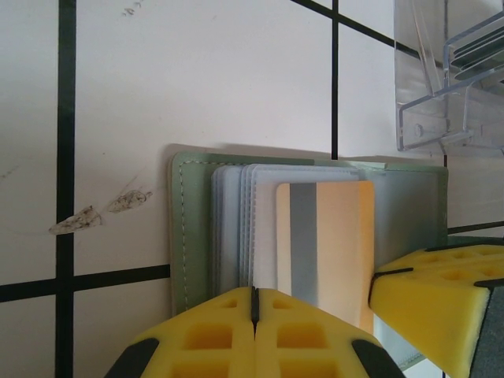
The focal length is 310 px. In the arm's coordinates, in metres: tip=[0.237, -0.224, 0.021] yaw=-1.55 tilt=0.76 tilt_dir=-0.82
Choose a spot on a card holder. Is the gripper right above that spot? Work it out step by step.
Card holder: at (191, 228)
Going straight down, the gripper lands at: (231, 292)
Error right in the picture ≈ -0.016 m
Error up in the picture ≈ 0.022 m
Picture right, in the arm's axes = (cos(yaw), sin(yaw)) = (cos(-1.55), sin(-1.55)) = (0.021, -1.000)
Picture up, in the arm's axes = (-sin(yaw), cos(yaw)) = (1.000, 0.021)
Move = error right * picture right + error up * picture up = -0.016 * (0.021, -1.000) + 0.022 * (1.000, 0.021) = (0.022, 0.016) m
Goal = tip + move = (0.237, -0.224) + (0.022, 0.016) = (0.259, -0.208) m
Length of the move = sqrt(0.022^2 + 0.016^2) = 0.027 m
Lined up (within 0.02 m)? 0.027 >= 0.02, so no
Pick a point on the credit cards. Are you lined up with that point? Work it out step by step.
Credit cards: at (324, 244)
Going straight down, the gripper lands at: (231, 292)
Error right in the picture ≈ 0.031 m
Error up in the picture ≈ 0.015 m
Picture right, in the arm's axes = (cos(yaw), sin(yaw)) = (cos(-1.55), sin(-1.55)) = (0.021, -1.000)
Picture up, in the arm's axes = (-sin(yaw), cos(yaw)) = (1.000, 0.021)
Move = error right * picture right + error up * picture up = 0.031 * (0.021, -1.000) + 0.015 * (1.000, 0.021) = (0.016, -0.031) m
Goal = tip + move = (0.237, -0.224) + (0.016, -0.031) = (0.253, -0.255) m
Length of the move = sqrt(0.016^2 + (-0.031)^2) = 0.035 m
Lined up (within 0.02 m)? 0.035 >= 0.02, so no
